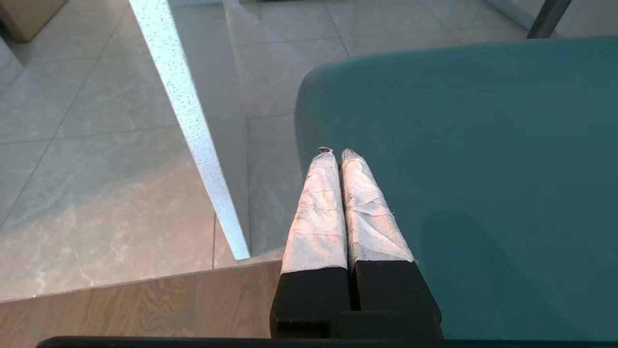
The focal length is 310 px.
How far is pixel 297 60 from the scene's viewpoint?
1542 millimetres

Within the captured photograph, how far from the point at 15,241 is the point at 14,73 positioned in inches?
39.97

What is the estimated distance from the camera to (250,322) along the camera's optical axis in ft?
2.479

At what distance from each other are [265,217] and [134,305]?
0.400 metres

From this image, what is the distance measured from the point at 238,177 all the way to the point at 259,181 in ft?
0.731

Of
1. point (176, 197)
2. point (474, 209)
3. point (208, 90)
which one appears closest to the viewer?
point (474, 209)

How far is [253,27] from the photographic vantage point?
5.843 ft

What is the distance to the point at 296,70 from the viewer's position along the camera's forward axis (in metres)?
1.483

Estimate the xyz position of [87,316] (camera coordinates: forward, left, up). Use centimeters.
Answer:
(76.3, 54.3, -33.9)

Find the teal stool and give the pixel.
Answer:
[458, 168]

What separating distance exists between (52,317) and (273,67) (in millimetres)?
1226

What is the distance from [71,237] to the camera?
0.906 meters

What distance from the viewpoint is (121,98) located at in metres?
1.355

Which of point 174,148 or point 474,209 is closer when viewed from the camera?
point 474,209

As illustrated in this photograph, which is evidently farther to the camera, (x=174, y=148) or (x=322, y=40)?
(x=322, y=40)

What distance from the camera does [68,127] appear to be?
1.225 metres

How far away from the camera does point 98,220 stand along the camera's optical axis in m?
0.943

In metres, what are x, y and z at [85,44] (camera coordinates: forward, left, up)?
(1.673, 1.199, 0.709)
